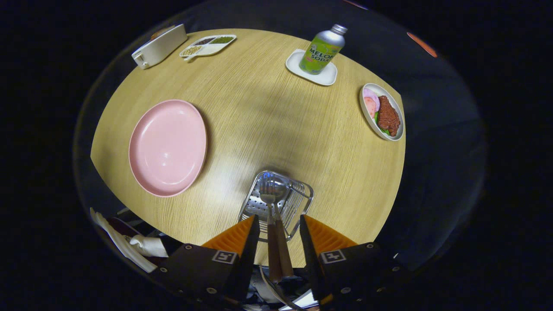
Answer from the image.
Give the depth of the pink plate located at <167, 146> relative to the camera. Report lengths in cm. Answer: 21.5 centimeters
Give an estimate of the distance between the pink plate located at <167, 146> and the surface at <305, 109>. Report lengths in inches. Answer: 11.7 inches
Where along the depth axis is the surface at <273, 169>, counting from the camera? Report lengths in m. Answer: 0.254 meters
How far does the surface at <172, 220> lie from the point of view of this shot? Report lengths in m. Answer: 0.205 meters
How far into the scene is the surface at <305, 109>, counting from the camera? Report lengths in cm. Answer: 27.4 centimeters
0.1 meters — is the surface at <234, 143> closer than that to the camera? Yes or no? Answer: no
